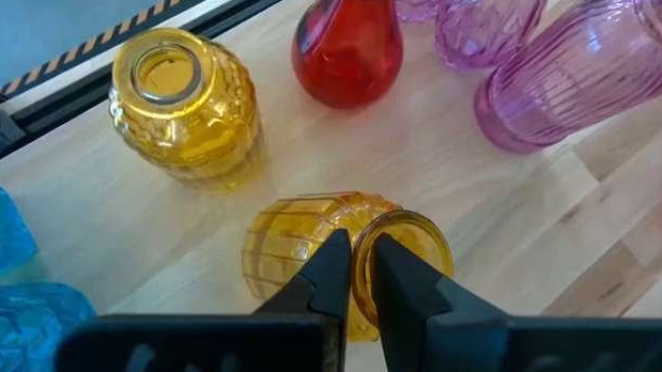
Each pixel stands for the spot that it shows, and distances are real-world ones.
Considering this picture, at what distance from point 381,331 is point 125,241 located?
0.580 feet

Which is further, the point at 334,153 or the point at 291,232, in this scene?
the point at 334,153

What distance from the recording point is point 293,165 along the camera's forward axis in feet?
0.73

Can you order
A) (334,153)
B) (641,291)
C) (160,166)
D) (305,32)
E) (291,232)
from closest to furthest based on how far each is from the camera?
1. (291,232)
2. (160,166)
3. (305,32)
4. (334,153)
5. (641,291)

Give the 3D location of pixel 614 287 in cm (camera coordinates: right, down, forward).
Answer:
(23.0, 8.2, 27.7)

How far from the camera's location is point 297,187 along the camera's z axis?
0.22 metres

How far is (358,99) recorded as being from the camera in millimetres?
211

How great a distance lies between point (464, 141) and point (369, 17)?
4.56 inches

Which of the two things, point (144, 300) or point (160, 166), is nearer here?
point (160, 166)

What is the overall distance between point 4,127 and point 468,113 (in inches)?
12.27

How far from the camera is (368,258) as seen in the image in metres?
0.10

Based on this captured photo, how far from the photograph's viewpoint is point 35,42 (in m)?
1.13

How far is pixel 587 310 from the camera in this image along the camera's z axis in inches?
10.65

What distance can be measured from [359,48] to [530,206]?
201mm

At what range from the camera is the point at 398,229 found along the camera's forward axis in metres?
0.10

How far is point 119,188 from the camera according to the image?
20.7 centimetres

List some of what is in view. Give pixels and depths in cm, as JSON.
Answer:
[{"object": "yellow vase", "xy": [293, 243], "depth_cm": 12.3}]

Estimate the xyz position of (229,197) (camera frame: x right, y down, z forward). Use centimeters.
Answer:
(-6.3, 0.7, 21.3)
